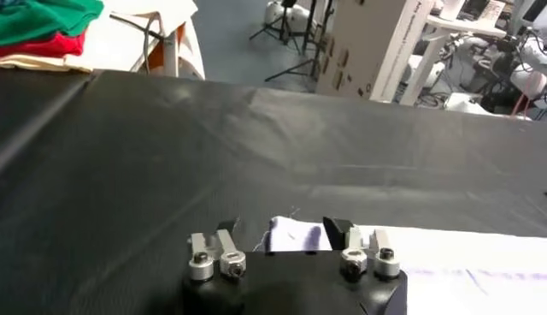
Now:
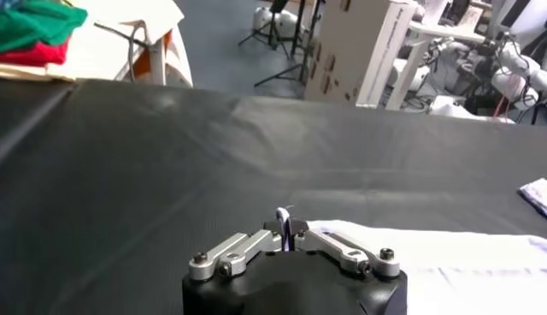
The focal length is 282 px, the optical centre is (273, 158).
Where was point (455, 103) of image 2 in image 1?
[471, 100]
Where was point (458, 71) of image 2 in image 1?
[474, 68]
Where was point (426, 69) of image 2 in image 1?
[442, 66]
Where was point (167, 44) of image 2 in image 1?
[180, 37]
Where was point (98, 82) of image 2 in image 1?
[115, 73]
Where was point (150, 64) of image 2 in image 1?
[164, 57]
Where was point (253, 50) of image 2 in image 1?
[264, 44]
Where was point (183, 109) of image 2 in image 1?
[199, 101]
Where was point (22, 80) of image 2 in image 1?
[41, 71]
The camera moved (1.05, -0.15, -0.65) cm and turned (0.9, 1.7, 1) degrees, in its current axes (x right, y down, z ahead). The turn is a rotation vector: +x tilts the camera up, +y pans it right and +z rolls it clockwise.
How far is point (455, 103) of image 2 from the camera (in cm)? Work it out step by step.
Match in image 1: (471, 100)
Lens distortion: small
With the camera's turn undone = (471, 100) rotated by (-0.9, -1.7, -1) degrees = (457, 102)
Parallax in x = 457 - 455 = 2 px, too small to triangulate
Estimated depth ≈ 198.6 cm
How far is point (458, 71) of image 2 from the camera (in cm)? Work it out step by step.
Match in image 1: (474, 68)
Lens distortion: small
With the camera's turn undone = (474, 68) rotated by (-0.9, -1.7, -1) degrees = (459, 71)
Parallax in x = 459 - 458 = 1 px, too small to triangulate
Estimated depth ≈ 317.5 cm
